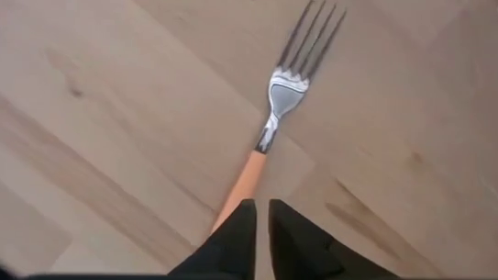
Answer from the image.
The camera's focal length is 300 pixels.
### How far apart are the fingertips and the orange-handled fork at (x=280, y=97) in inches?
3.7 in

